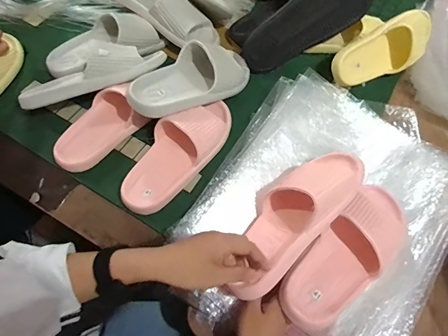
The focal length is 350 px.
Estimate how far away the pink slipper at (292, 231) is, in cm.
48.5
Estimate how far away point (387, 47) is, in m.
0.676
